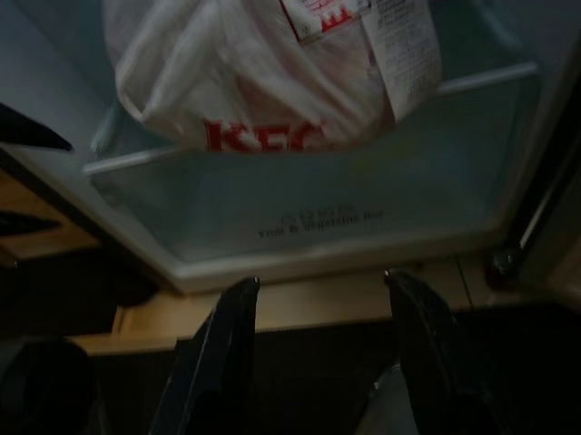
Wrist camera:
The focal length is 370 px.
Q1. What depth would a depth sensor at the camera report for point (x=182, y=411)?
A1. 2.4 inches

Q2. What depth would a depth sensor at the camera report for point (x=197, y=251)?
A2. 21.5 inches

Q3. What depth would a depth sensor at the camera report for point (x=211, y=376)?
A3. 2.6 inches

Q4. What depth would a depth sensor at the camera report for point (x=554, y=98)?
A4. 12.1 inches

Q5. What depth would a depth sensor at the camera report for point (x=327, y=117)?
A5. 10.0 inches

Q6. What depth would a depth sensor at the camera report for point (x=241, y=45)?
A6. 9.3 inches

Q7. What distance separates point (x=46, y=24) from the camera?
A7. 15.4 inches

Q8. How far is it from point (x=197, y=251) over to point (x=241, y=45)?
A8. 14.4 inches

